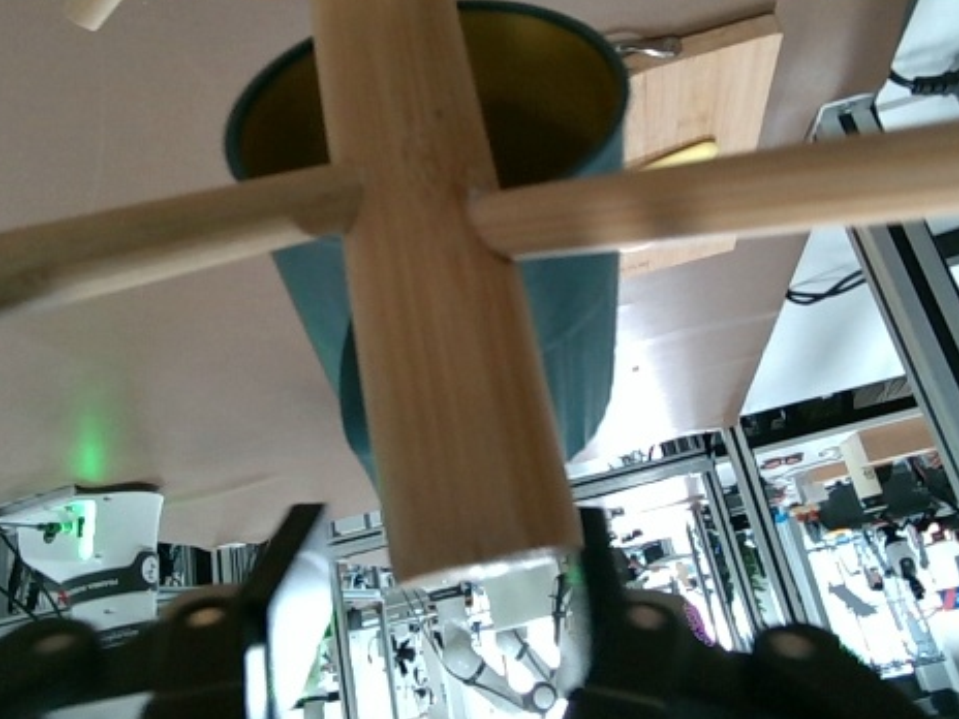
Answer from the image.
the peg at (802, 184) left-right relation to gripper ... right
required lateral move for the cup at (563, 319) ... right
